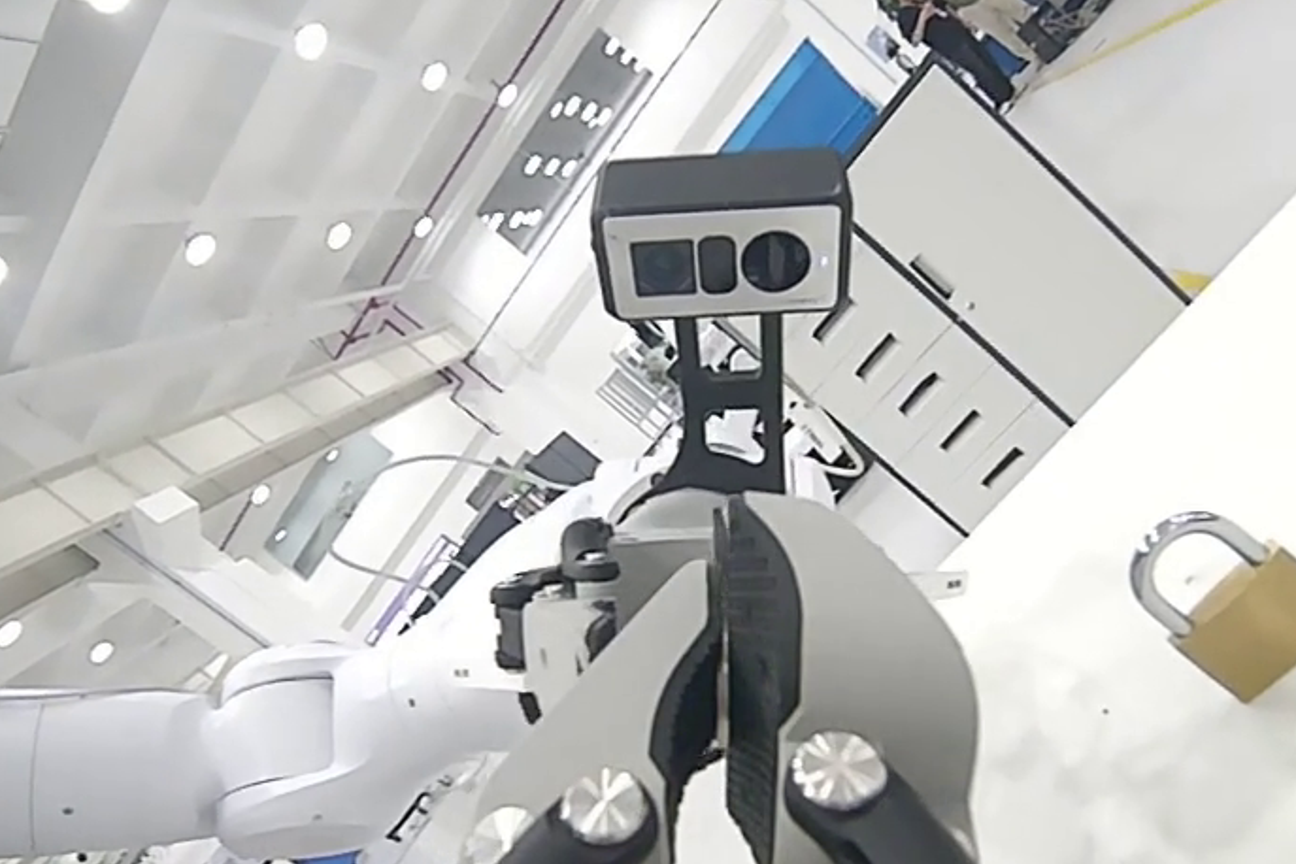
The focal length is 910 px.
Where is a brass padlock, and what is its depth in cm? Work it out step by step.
Pixel: (1266, 614)
Opposite edges: (1181, 654), (1270, 546)
Size in pixels = sqrt((1270 - 1181)^2 + (654 - 546)^2) = 140 px
True size ≈ 4.1 cm
Depth = focal length * true size / size in pixels = 910 * 4.1 / 140 = 26.6 cm
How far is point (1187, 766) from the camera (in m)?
0.288
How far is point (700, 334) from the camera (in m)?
0.285
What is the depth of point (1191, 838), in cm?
26.9
